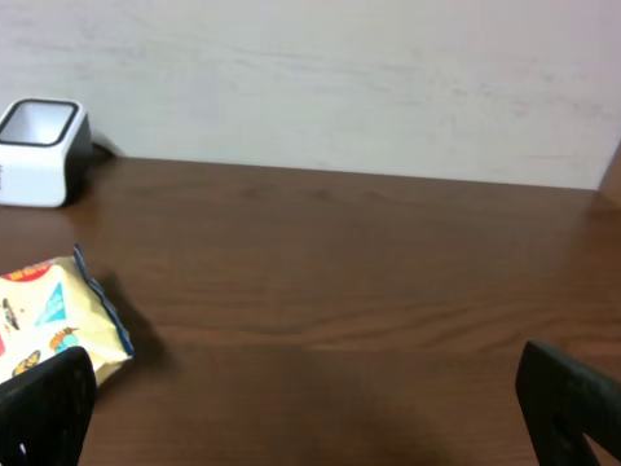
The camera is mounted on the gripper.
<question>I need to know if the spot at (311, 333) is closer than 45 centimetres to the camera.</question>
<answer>Yes.</answer>
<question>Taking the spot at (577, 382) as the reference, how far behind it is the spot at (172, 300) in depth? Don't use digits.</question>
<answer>Twenty-seven centimetres.</answer>
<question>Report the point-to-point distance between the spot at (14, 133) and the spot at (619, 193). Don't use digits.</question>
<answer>Eighty-three centimetres.</answer>
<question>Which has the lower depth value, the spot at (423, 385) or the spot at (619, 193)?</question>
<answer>The spot at (423, 385).</answer>
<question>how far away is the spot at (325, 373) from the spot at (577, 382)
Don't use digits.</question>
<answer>Twenty-four centimetres.</answer>
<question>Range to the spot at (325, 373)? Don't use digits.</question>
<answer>Thirty-one centimetres.</answer>
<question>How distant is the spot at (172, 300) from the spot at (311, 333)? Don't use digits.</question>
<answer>Twelve centimetres.</answer>
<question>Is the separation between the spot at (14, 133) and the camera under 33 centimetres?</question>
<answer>No.</answer>
